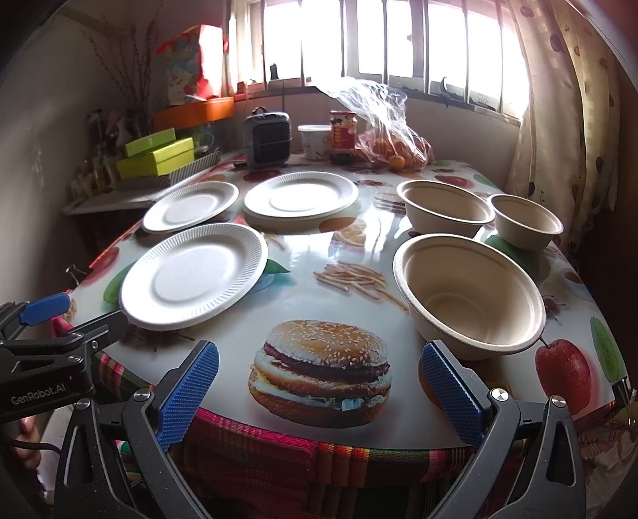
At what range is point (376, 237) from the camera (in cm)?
28.5

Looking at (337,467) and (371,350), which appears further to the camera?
(371,350)

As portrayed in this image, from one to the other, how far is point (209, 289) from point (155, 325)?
0.066m

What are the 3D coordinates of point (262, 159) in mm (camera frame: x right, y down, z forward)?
(-131, -260, 519)

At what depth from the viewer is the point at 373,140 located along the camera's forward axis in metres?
0.527

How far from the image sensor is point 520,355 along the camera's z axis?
14.4 centimetres

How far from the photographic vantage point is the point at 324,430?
122 mm

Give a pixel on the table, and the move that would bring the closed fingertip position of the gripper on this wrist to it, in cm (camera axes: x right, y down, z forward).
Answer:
(303, 296), offset (-1.4, -1.5, 8.2)

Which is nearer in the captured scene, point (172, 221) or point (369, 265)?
point (369, 265)

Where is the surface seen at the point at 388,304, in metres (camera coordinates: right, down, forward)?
(0.059, 0.028, 0.201)

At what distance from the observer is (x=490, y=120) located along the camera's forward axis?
21.85 inches

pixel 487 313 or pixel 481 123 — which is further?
pixel 481 123

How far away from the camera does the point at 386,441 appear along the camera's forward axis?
11.4 centimetres

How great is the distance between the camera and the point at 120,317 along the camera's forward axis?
0.118 m

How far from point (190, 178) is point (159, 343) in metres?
0.561

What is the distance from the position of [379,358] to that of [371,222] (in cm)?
19.8

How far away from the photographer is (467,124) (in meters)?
0.590

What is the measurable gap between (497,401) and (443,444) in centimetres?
8.0

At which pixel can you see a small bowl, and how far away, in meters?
(526, 220), 0.282 meters
